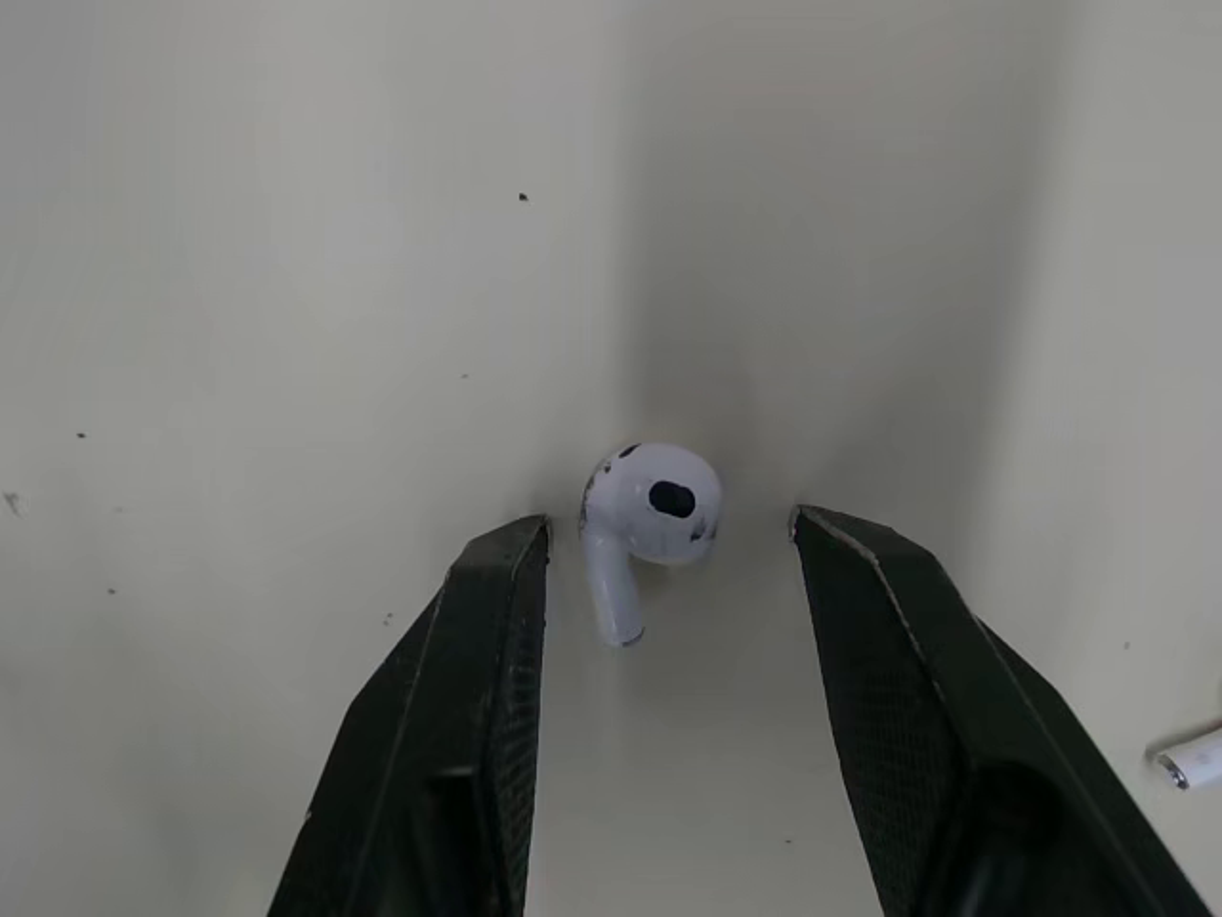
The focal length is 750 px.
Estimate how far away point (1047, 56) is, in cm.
8.2
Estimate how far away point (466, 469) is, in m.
0.10
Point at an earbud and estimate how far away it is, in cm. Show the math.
Pixel: (657, 501)
Edge pixels: (592, 585), (694, 454)
Span in pixels = sqrt((694 - 592)^2 + (585 - 454)^2) = 166 px
Physical span: about 2.2 cm
Depth = focal length * physical span / span in pixels = 750 * 2.2 / 166 = 9.9 cm
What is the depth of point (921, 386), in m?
0.10
